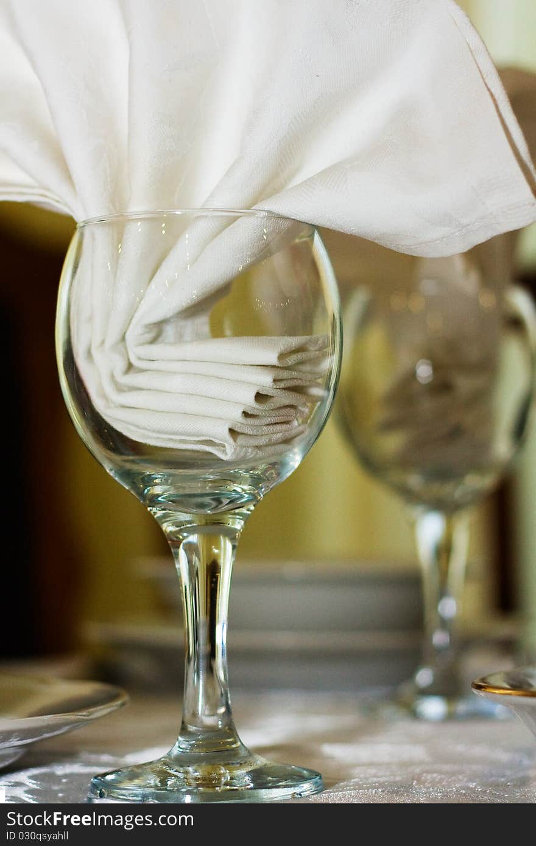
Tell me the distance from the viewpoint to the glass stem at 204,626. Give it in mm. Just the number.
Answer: 478
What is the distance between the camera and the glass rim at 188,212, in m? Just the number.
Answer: 0.459
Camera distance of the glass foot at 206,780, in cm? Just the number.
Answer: 45.3
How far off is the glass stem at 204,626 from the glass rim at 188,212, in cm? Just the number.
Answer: 12.5
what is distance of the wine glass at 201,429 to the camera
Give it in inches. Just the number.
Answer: 17.8
